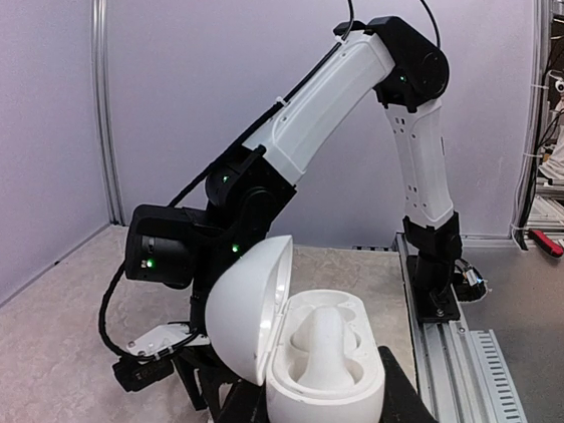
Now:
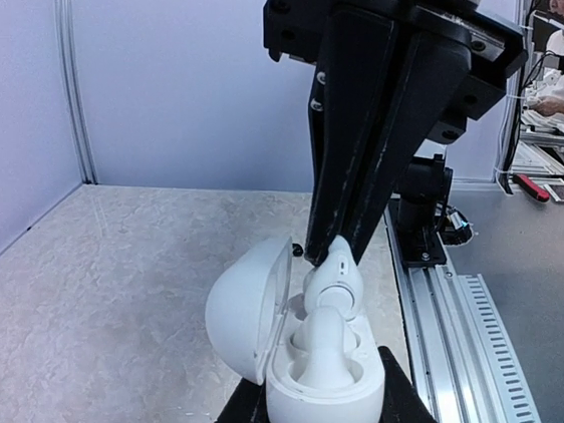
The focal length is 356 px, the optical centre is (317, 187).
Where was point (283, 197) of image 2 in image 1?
[306, 251]
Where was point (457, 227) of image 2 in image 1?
[471, 283]
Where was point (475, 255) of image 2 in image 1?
[487, 311]
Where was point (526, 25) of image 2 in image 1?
[542, 85]
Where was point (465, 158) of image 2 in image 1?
[483, 216]
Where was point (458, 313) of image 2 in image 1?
[468, 366]
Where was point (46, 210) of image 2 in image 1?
[74, 247]
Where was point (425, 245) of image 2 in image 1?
[440, 301]
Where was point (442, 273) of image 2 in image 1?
[455, 328]
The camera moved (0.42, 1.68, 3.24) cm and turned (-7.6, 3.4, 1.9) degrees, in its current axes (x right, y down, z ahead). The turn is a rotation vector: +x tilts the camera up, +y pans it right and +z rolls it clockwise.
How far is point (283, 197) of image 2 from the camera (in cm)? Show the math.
Same point in image 1: (306, 251)
Lens distortion: small
With the camera's turn undone = (306, 251) rotated by (7.6, -3.4, -1.9) degrees = (286, 204)
Shift in y = 204 - 197 = 7 px, too small to triangulate
Depth ~ 69.5 cm
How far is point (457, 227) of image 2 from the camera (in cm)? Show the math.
Same point in image 1: (471, 283)
Lens distortion: too large to triangulate
Depth ~ 58.3 cm
